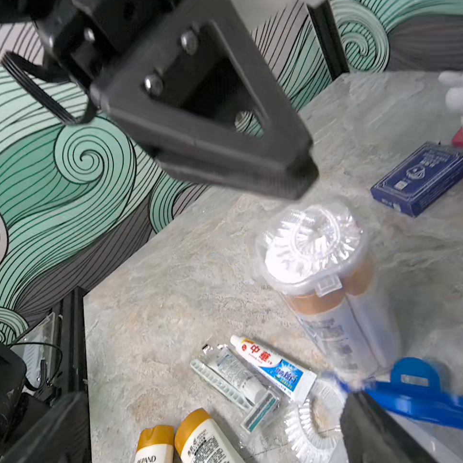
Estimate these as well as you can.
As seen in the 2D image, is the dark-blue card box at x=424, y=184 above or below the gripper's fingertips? above
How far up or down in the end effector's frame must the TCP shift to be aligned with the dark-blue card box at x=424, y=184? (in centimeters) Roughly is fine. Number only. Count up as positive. -4
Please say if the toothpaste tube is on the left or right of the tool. right
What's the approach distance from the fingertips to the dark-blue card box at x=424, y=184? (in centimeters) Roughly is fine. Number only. 29
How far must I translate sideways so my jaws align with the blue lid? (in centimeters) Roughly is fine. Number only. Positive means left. -16
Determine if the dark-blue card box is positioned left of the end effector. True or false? false
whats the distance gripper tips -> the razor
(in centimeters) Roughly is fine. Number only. 26
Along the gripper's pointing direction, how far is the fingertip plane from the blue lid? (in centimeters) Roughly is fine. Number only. 9
